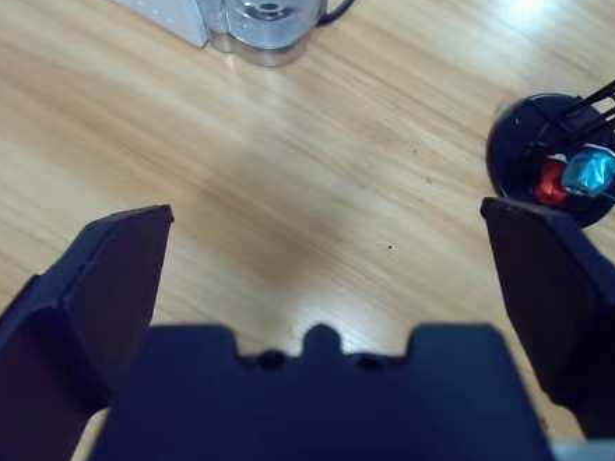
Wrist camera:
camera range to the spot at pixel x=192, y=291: 300 mm
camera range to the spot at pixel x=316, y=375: 50 mm
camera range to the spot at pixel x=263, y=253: 307 mm
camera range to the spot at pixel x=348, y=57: 330 mm
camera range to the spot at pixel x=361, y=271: 309 mm
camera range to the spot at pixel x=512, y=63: 336 mm
